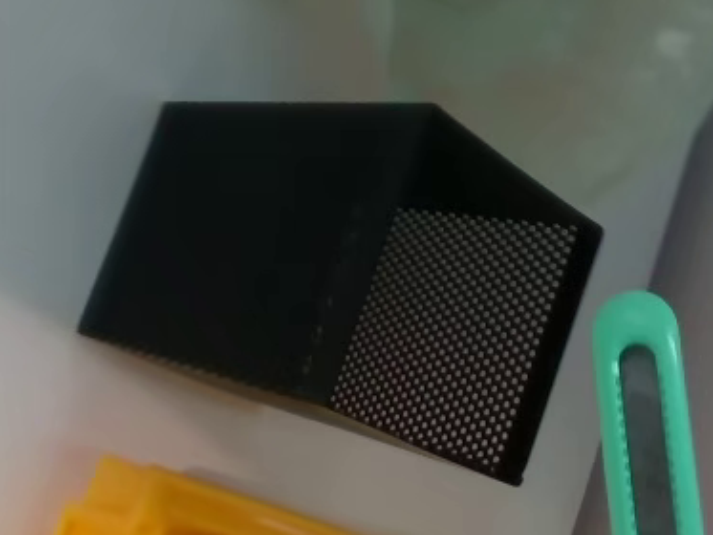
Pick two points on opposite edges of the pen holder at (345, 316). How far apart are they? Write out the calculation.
Physical size ≈ 12.8 cm
Edge pixels: (136, 179), (570, 329)
Size in the image = sqrt((570 - 136)^2 + (329 - 179)^2) = 459 px
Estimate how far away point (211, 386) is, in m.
0.356
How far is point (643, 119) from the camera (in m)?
0.424
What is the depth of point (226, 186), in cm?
29.7
